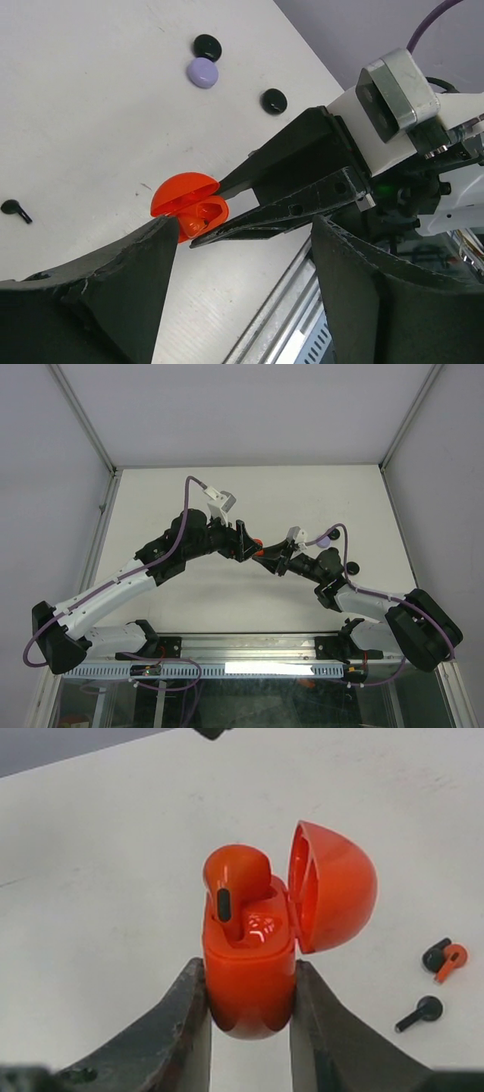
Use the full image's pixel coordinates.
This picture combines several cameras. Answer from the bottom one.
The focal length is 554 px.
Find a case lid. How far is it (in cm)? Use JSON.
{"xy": [332, 885], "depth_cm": 11.1}
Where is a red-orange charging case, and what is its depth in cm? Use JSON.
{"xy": [253, 953], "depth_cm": 11.4}
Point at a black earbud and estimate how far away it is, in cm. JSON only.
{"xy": [433, 959], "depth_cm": 36.6}
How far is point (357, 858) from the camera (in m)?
0.118
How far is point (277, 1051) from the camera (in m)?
0.337
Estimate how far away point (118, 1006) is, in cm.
37.4
